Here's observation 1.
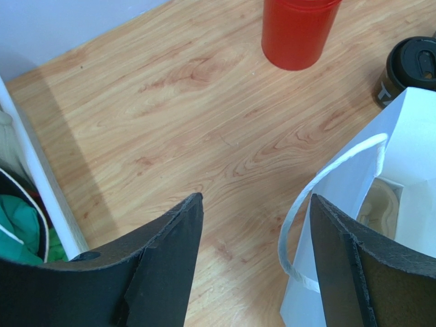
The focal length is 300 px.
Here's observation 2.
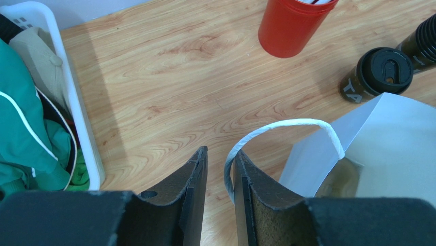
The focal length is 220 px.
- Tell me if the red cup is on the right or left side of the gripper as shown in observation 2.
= right
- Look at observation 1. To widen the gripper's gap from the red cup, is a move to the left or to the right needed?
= left
